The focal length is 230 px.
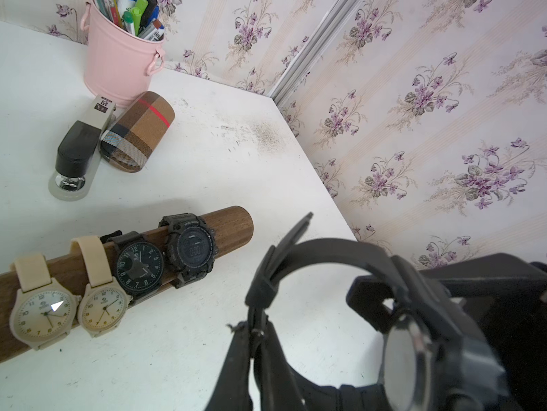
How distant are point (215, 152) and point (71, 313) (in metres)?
0.35

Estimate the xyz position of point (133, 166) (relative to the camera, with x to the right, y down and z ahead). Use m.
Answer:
(-0.194, -0.050, 0.303)

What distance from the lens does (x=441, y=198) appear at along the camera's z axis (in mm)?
587

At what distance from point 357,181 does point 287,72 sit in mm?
399

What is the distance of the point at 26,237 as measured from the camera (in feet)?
0.70

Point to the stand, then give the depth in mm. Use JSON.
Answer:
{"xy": [231, 228], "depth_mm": 278}

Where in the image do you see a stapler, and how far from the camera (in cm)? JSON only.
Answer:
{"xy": [77, 149], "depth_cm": 22.6}

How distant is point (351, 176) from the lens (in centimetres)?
71.3

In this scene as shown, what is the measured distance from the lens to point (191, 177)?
383mm

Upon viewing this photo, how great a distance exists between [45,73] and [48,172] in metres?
0.17

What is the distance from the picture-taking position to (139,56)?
311 millimetres

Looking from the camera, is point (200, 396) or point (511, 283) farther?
point (200, 396)

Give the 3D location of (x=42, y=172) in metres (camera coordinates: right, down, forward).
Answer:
(-0.269, -0.036, 0.247)

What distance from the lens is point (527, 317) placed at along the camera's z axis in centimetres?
10.3

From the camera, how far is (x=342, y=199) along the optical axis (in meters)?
0.74

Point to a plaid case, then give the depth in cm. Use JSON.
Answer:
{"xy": [137, 131], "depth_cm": 31.3}

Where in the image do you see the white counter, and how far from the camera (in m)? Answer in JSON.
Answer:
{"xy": [2, 106], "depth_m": 0.251}

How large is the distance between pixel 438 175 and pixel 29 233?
2.452 ft

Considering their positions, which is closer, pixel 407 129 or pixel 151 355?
pixel 151 355

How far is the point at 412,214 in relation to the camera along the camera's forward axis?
62.9cm
